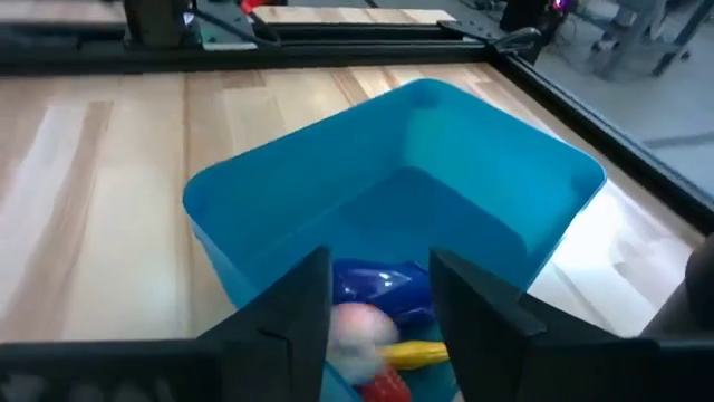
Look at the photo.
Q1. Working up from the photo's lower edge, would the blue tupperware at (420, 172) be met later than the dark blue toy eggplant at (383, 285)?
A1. yes

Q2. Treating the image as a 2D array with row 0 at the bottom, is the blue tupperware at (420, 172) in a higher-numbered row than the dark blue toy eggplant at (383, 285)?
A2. yes

